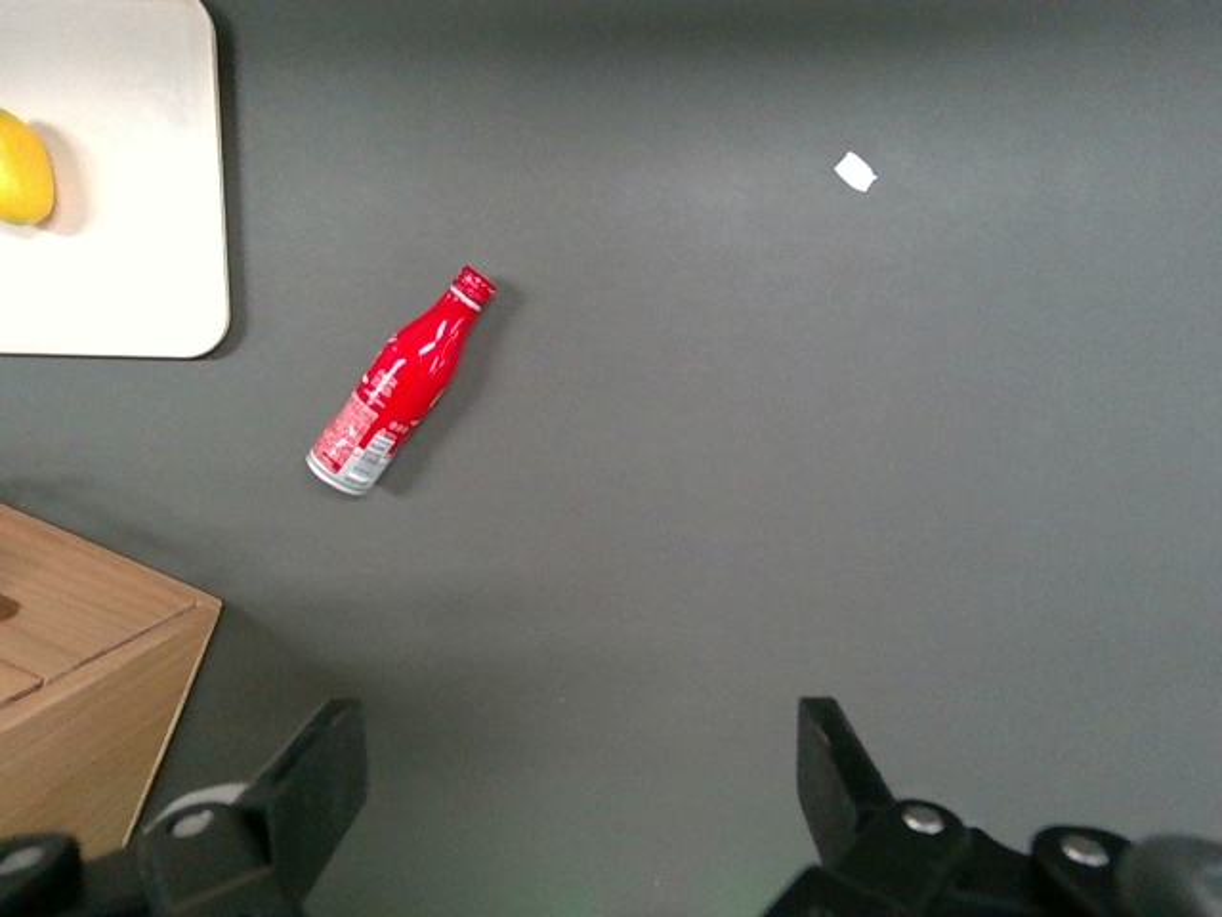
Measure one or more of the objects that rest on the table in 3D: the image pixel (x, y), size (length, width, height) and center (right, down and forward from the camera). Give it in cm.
- red bottle: [415, 367], [18.0, 4.9, 5.4], [-14.5, -5.7, 53.9] cm

